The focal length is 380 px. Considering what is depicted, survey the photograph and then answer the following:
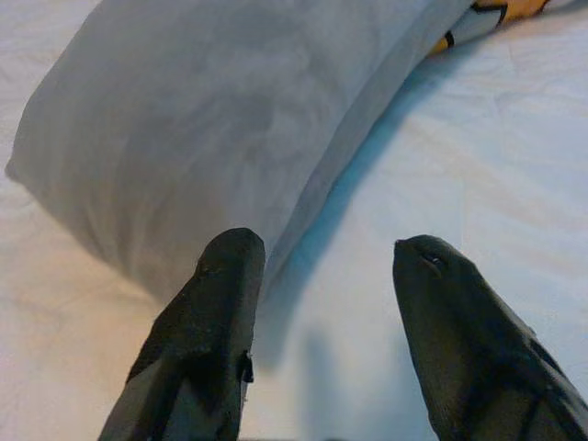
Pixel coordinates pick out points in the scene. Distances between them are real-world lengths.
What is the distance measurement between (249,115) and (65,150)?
0.101 metres

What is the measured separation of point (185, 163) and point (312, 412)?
144 millimetres

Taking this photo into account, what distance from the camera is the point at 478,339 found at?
0.208ft

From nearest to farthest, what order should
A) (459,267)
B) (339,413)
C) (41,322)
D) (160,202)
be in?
(459,267) → (160,202) → (339,413) → (41,322)

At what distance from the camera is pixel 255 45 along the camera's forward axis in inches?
6.80

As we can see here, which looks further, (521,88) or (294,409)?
(521,88)

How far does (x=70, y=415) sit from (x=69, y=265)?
0.378 feet

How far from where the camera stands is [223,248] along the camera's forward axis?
8.6cm

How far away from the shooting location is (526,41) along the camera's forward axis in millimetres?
331

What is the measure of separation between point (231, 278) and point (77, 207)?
0.151m

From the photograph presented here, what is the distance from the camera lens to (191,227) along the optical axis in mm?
159

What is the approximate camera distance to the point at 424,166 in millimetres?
270

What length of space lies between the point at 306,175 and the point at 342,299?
0.087 meters

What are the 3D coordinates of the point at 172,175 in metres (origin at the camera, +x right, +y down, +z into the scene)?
(-0.054, -0.020, 0.160)

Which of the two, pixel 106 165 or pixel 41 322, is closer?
pixel 106 165

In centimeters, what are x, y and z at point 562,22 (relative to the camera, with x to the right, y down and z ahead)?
(24.1, -18.1, 33.4)

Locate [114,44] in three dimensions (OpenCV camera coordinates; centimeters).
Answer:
(-9.5, -9.1, 18.9)

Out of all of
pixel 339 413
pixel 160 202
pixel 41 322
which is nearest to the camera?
pixel 160 202

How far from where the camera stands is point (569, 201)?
23.6cm

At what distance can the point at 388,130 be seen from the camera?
29.5 cm

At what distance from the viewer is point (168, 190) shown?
160 millimetres

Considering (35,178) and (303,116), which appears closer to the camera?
(303,116)

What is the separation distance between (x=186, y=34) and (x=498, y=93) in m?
0.253
